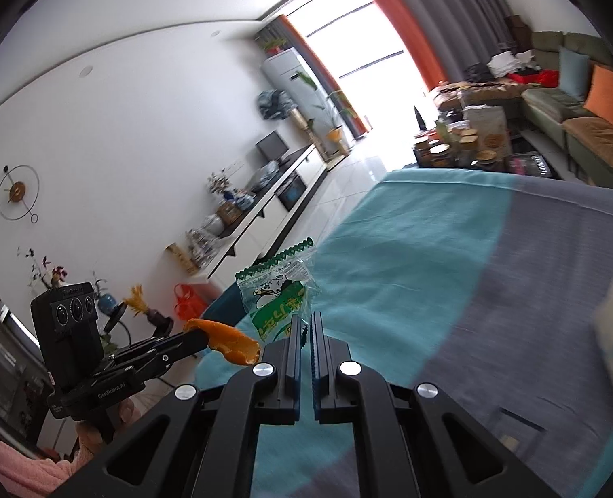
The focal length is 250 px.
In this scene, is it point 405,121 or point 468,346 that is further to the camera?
point 405,121

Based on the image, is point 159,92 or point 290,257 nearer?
point 290,257

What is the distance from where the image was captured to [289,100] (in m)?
2.503

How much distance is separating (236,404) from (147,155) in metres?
2.102

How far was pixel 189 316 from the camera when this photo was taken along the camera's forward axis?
1.476 m

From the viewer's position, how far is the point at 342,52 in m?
2.508

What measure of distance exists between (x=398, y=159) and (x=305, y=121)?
1260mm

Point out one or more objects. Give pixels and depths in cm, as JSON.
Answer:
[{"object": "TV cabinet", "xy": [261, 219], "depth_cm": 190.1}]

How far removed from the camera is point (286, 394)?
0.073m

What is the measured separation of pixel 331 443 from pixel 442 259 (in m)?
0.172

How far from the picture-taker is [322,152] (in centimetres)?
281.5

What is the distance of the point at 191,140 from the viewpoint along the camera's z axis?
186.4cm

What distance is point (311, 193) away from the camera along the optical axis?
2.442 meters

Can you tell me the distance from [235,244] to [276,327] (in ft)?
5.352

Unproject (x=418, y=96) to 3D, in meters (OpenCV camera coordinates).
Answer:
(1.440, -1.988, 2.535)

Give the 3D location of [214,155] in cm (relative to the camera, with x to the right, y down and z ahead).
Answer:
(-82.7, -84.7, 203.1)

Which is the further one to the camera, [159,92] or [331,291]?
[159,92]

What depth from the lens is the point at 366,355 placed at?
0.565ft
